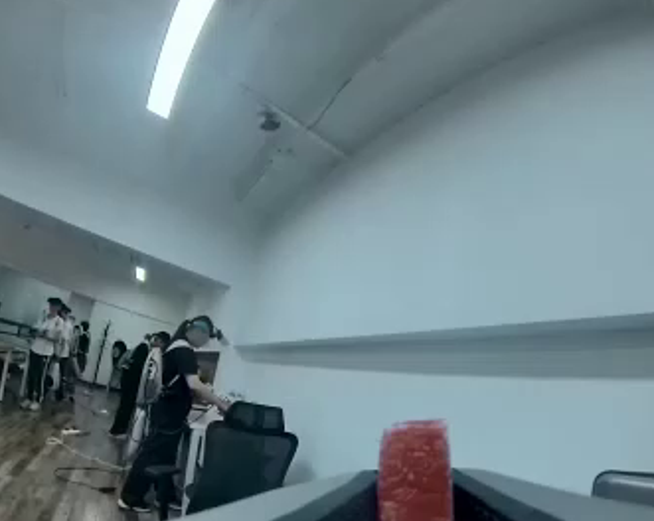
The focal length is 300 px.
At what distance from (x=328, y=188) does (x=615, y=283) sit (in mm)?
2332

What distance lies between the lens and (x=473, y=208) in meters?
1.219

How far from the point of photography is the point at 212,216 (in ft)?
11.627

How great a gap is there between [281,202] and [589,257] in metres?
3.193

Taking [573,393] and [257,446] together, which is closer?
[573,393]

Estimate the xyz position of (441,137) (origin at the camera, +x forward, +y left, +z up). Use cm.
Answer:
(166.7, -63.6, 75.1)

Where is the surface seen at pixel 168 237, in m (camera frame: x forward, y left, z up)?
(3.213, 1.694, 0.286)

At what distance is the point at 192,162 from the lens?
344.3 cm

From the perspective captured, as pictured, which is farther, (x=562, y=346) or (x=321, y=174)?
(x=321, y=174)

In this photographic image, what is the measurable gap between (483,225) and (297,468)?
1797mm

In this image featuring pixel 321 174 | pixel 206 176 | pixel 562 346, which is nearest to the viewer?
pixel 562 346

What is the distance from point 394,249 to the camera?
154.0 cm

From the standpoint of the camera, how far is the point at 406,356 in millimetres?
1342

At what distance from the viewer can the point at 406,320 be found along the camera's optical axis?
1231 mm

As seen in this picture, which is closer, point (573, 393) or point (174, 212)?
point (573, 393)

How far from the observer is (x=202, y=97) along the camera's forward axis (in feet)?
8.383

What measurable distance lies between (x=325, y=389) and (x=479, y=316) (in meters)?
1.179

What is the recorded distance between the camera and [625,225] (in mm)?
650

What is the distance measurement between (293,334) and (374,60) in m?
1.866

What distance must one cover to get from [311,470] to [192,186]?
3205 mm

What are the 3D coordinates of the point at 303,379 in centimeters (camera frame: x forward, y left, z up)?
(202.4, 19.1, -83.6)

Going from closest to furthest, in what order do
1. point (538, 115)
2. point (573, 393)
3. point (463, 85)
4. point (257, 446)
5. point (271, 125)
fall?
1. point (573, 393)
2. point (538, 115)
3. point (257, 446)
4. point (463, 85)
5. point (271, 125)

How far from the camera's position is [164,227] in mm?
3215
